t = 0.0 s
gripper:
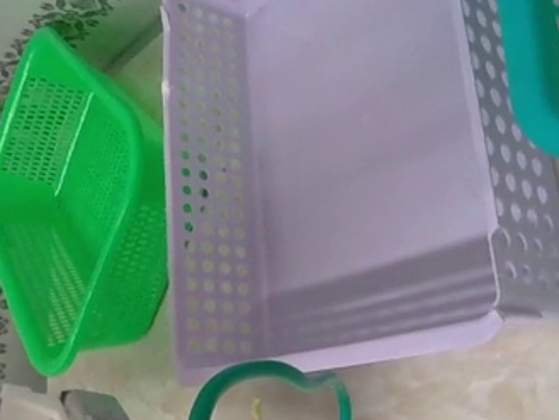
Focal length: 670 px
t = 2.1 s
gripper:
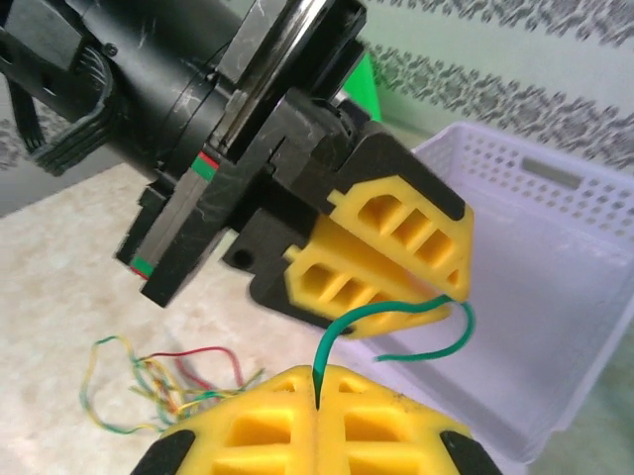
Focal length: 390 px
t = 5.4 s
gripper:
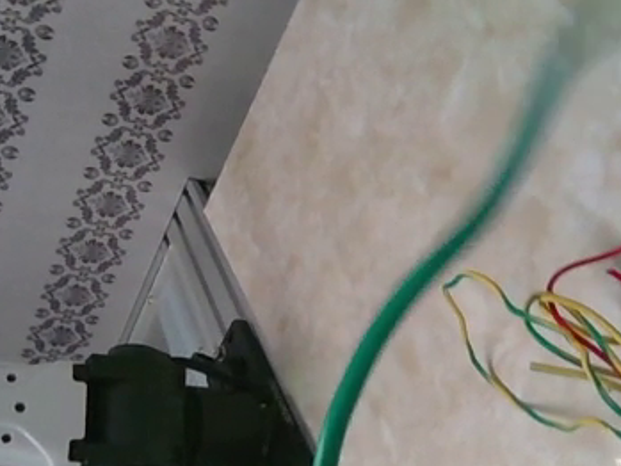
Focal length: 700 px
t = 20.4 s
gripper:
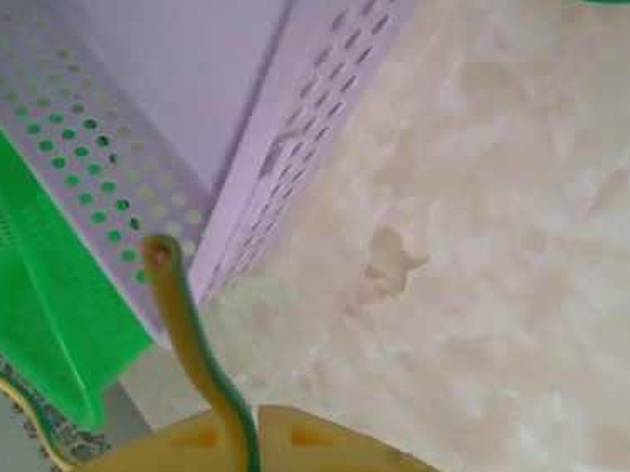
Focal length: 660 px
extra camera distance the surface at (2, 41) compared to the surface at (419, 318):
8.4 centimetres
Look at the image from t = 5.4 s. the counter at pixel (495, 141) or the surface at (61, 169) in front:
The counter at pixel (495, 141)
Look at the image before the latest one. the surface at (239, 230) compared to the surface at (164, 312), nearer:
The surface at (239, 230)
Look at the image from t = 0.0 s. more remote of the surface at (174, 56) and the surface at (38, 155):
The surface at (38, 155)
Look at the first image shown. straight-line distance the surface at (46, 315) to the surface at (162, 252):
17.3 centimetres
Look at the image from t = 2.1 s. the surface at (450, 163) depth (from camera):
51.8 centimetres
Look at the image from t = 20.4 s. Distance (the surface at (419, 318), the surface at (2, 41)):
31.1 centimetres
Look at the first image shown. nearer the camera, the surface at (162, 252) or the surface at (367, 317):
The surface at (367, 317)
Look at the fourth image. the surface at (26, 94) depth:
39.1 centimetres
